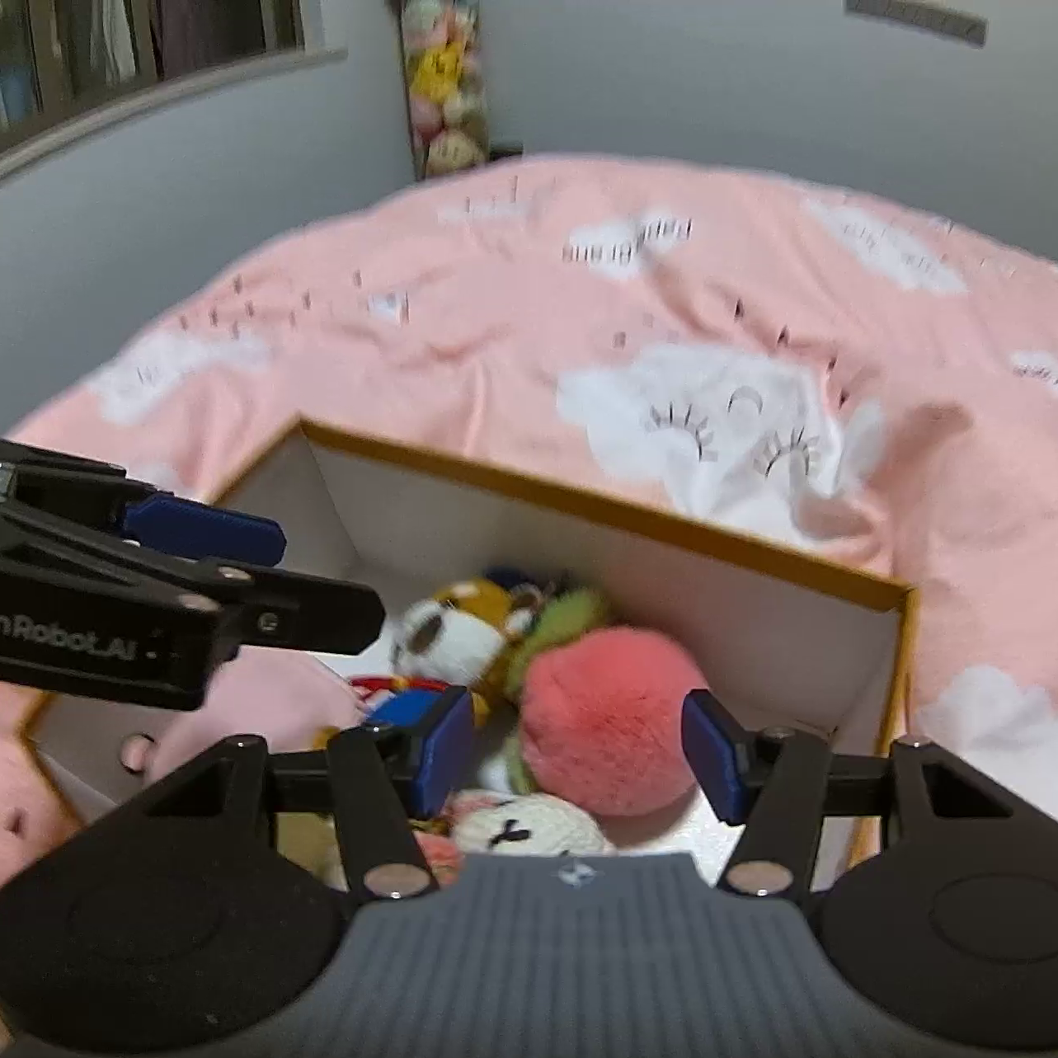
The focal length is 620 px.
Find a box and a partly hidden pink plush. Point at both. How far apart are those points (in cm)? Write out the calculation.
Box: pixel (794, 638), depth ≈ 23.9 cm
Partly hidden pink plush: pixel (601, 701), depth ≈ 24.0 cm
Gap across the image ≈ 8.2 cm
Depth gap = 24.0 - 23.9 = 0.1 cm
Total distance = √(gap across the image² + depth gap²) = √(8.2² + 0.1²) = 8.2 cm
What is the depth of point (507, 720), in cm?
27.2
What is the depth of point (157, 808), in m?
0.063
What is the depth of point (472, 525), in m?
0.284
